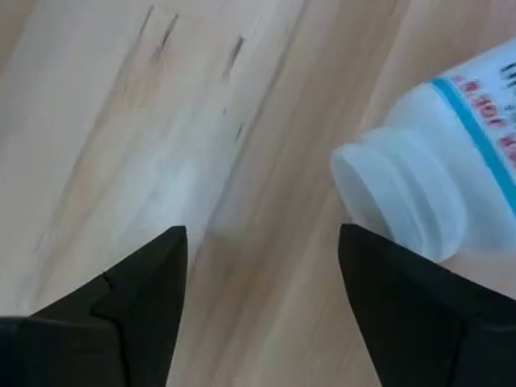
**Question:** In the wrist view, how should the gripper be shifted to sit in line with the bottle at (474,177) (centimeters)?
**Answer:** Aligning the claw with the bottle at (474,177) in the gripper's own frame takes 4.7 cm to the right and 2.5 cm up.

**Question:** What is the depth value of the bottle at (474,177) (centimeters)?
**Answer:** Seen from the camera, the bottle at (474,177) lies at a depth of 8.9 cm.

